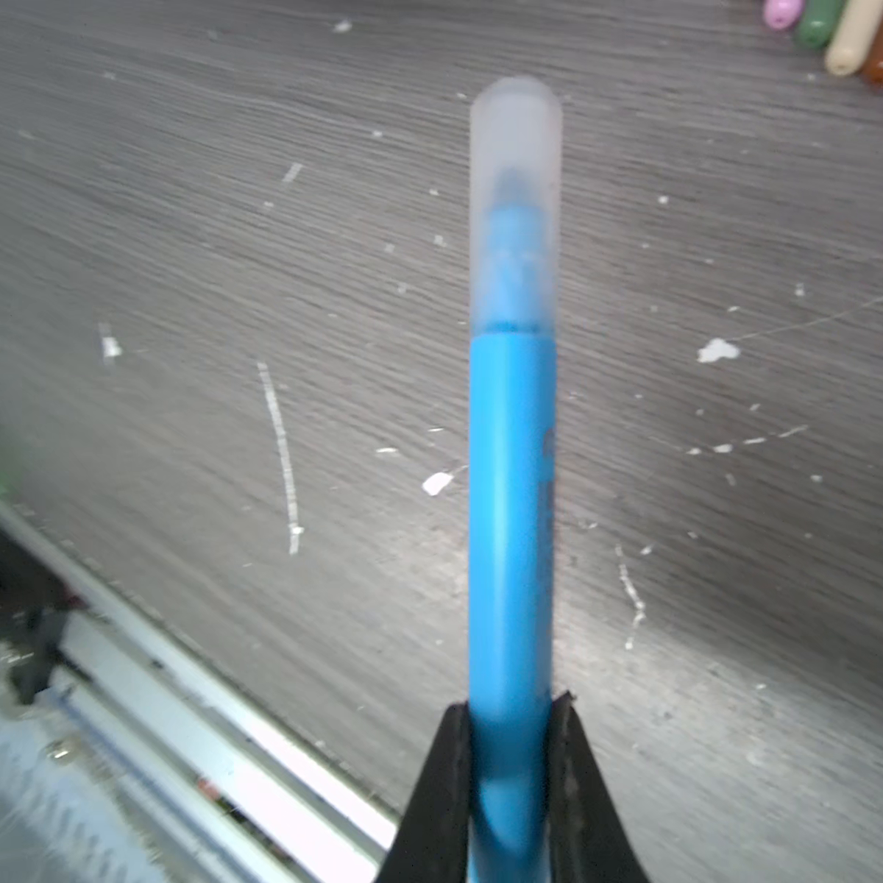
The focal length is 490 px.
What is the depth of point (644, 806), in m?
0.161
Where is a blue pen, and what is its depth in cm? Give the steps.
Pixel: (518, 108)
Opposite edges: (469, 480), (553, 480)
Size in the image = 553 − 469 = 84 px
True size ≈ 1.4 cm
Depth = focal length × true size ÷ size in the image = 490 × 1.4 ÷ 84 = 8.2 cm
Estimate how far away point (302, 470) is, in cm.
20.8
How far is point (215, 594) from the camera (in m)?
0.223
